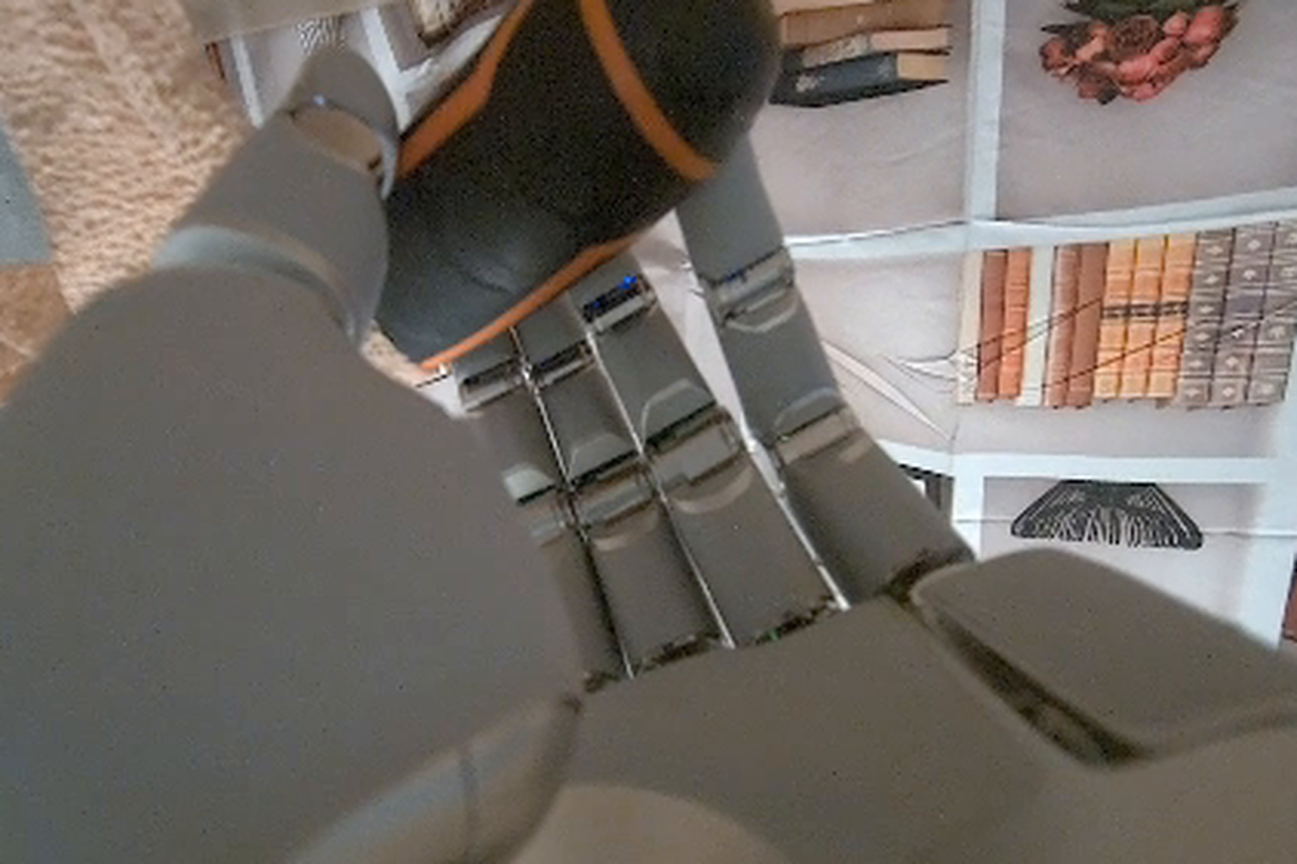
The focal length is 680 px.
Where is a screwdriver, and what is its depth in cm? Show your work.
Pixel: (570, 106)
Endpoints: (477, 53), (651, 227)
Span in pixels = sqrt((651 - 477)^2 + (227 - 53)^2) = 246 px
Real span: about 3.6 cm
Distance = focal length * real span / span in pixels = 680 * 3.6 / 246 = 10.0 cm
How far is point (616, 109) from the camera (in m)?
0.094
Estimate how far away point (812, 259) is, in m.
0.534
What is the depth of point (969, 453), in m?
0.525
